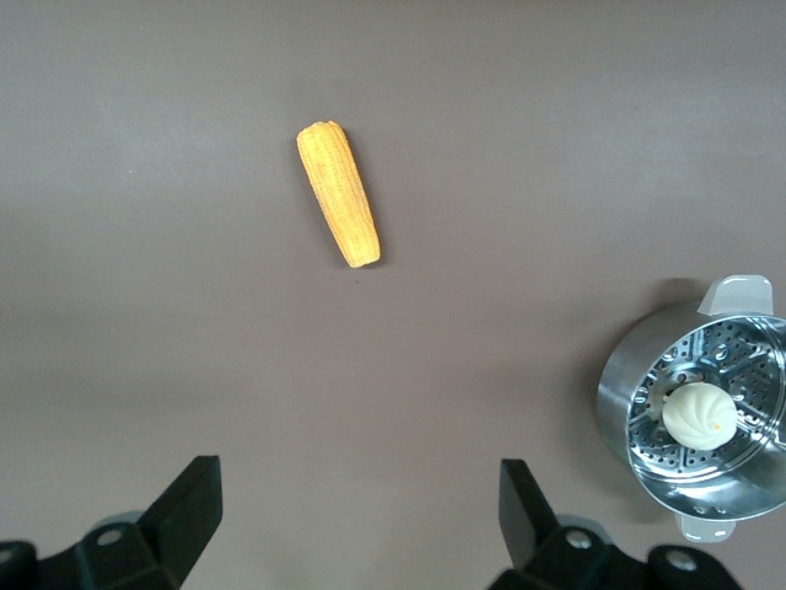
Measured against the claw, the corn near x=323, y=146 lies left.
The range from the camera to the corn near x=323, y=146 is 48 cm.
In my own camera frame, to point at the corn near x=323, y=146 I have to go up.
